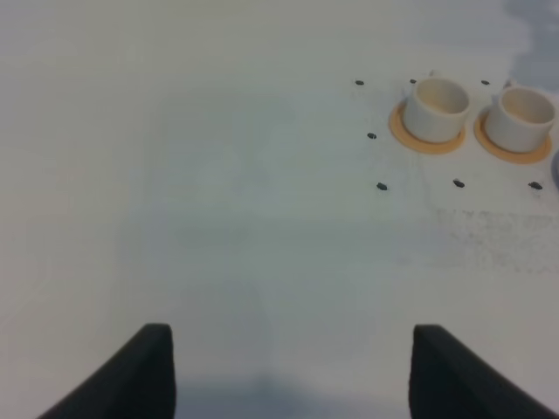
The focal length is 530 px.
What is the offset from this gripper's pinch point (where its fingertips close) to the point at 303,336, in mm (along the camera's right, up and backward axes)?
(9, -49, -212)

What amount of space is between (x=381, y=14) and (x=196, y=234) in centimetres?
34.2

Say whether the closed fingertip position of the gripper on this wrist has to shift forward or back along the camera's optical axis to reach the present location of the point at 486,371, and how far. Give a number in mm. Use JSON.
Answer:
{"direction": "back", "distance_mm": 25}

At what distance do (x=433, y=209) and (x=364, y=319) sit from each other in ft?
0.375

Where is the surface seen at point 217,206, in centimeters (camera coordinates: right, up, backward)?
(-5.0, 0.4, -39.4)

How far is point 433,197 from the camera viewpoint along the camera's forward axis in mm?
415

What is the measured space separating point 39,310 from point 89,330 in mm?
35

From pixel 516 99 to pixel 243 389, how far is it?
0.331 metres

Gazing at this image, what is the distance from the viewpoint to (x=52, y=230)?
1.215 ft

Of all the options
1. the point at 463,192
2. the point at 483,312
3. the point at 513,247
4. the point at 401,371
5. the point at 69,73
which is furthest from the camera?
the point at 69,73

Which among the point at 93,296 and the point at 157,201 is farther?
the point at 157,201

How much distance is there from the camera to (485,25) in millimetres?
570

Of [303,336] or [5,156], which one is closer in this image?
[303,336]

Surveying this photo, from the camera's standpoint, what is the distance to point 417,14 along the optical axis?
576 millimetres

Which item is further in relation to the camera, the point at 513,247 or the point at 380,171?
the point at 380,171

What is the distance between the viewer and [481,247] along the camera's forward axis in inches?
15.28

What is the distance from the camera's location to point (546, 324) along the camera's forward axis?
1.156ft

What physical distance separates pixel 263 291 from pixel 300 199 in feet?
0.279

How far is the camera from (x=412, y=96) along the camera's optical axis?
1.436 ft

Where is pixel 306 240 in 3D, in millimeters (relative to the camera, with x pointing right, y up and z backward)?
(16, -21, -381)

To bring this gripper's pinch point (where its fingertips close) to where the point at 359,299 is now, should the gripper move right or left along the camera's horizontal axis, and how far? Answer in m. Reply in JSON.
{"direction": "right", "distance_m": 0.047}

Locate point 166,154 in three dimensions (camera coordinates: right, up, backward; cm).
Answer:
(-9.4, 4.6, -42.3)

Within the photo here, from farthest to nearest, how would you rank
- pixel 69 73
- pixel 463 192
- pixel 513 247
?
pixel 69 73, pixel 463 192, pixel 513 247

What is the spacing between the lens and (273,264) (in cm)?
36.7

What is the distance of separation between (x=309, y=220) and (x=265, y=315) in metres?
0.085

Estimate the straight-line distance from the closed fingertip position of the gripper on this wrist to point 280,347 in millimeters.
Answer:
213

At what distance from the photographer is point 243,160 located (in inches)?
16.76
